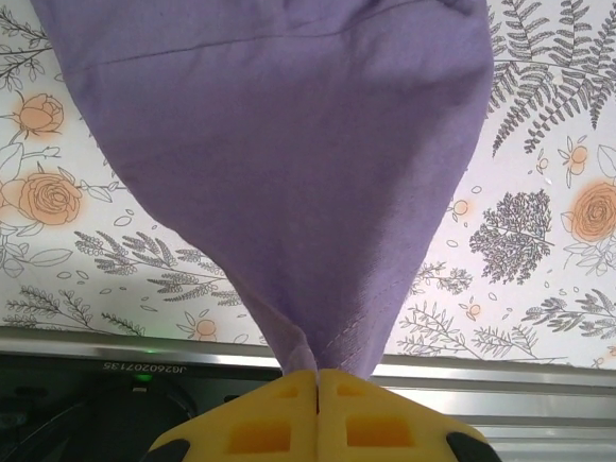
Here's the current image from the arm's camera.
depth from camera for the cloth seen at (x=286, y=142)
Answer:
205 mm
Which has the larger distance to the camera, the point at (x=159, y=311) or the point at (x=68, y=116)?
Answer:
the point at (x=159, y=311)
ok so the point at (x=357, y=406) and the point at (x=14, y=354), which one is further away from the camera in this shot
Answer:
the point at (x=14, y=354)
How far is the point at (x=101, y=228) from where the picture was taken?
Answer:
210 mm
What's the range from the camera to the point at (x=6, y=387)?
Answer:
216 mm
